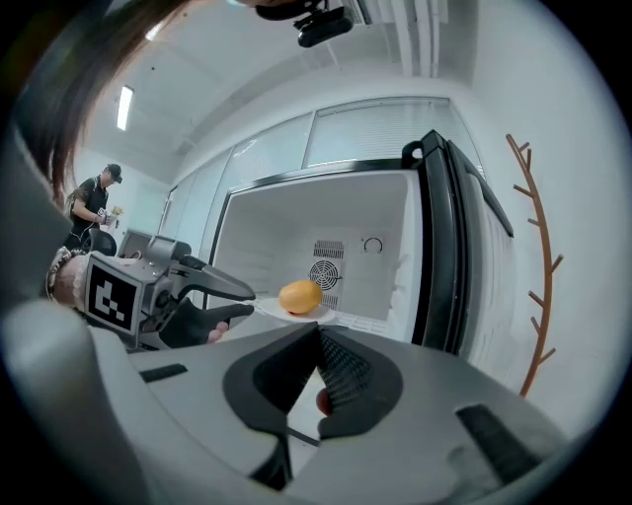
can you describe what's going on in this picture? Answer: a wide fisheye view looks past dark gripper jaws into an open white compartment with a yellow-orange rounded item inside. another handheld gripper with a black and white marker is on the left, and a person in a dark cap stands in the background. a brown branch-like shape runs up the white wall on the right.
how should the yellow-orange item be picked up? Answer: gently, around its sides
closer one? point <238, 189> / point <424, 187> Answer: Measured from the camera, the closer of point <238, 189> and point <424, 187> is point <424, 187>.
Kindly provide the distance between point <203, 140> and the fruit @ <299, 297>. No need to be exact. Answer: Point <203, 140> and the fruit @ <299, 297> are 3868 mm apart.
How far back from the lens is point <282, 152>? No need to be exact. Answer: The depth of point <282, 152> is 1011 mm.
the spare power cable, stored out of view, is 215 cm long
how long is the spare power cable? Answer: 215 cm
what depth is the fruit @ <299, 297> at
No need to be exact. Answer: Relative to the camera, the fruit @ <299, 297> sits at a depth of 246 mm.
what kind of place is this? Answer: a bright indoor room with white walls
